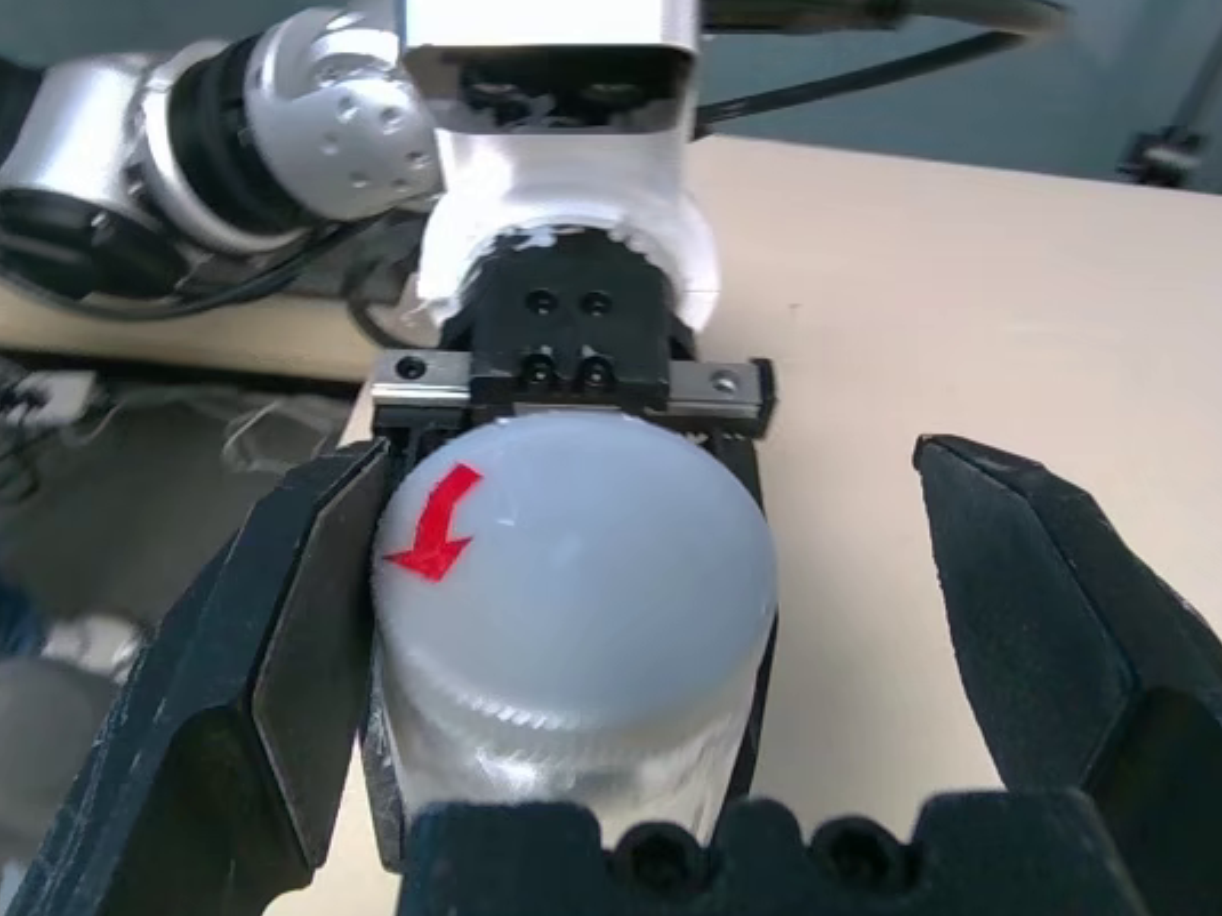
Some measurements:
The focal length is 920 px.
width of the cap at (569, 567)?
Around 4.9 cm, I'd say.
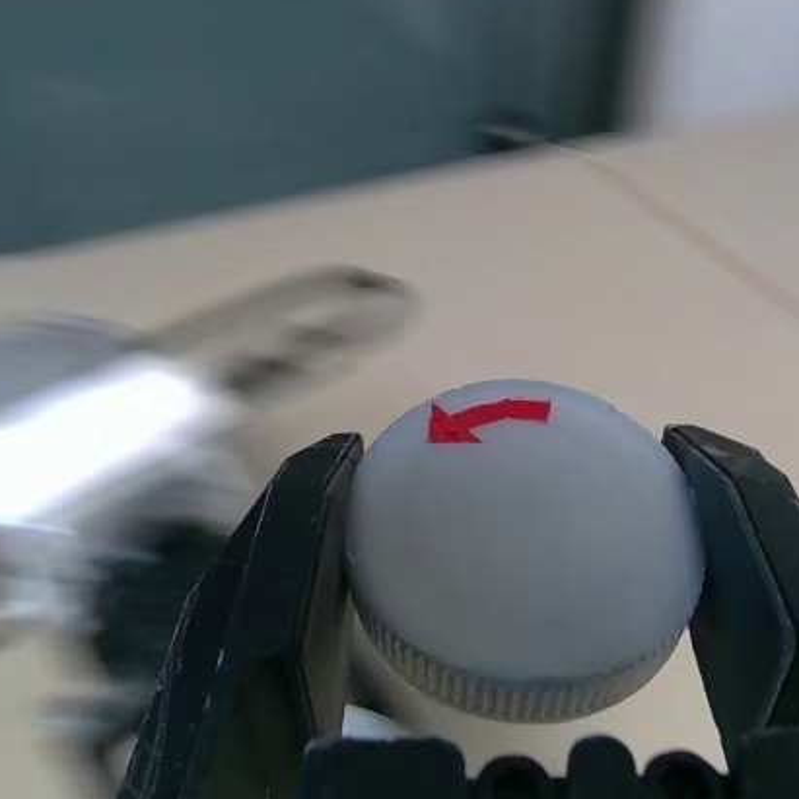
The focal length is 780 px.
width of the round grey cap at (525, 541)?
Around 4.8 cm, I'd say.
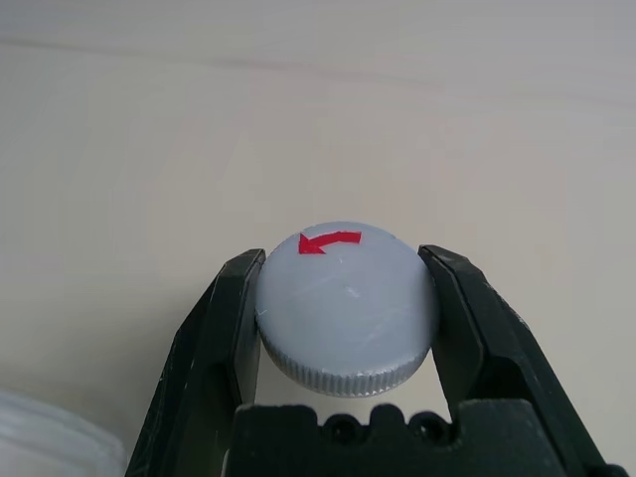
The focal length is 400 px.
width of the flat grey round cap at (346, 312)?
Around 4.7 cm, I'd say.
